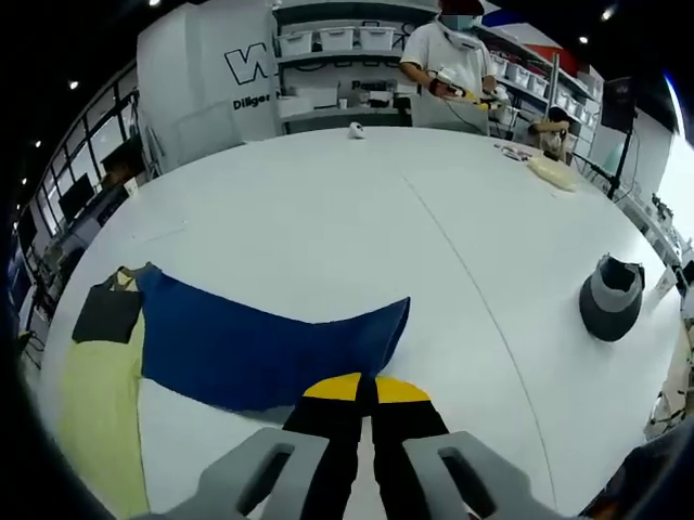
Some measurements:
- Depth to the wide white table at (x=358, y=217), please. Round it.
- 0.35 m
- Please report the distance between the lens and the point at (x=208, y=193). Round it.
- 0.47 m
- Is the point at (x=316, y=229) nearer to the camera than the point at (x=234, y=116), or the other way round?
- the point at (x=316, y=229)
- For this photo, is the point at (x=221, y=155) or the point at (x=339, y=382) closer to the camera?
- the point at (x=339, y=382)
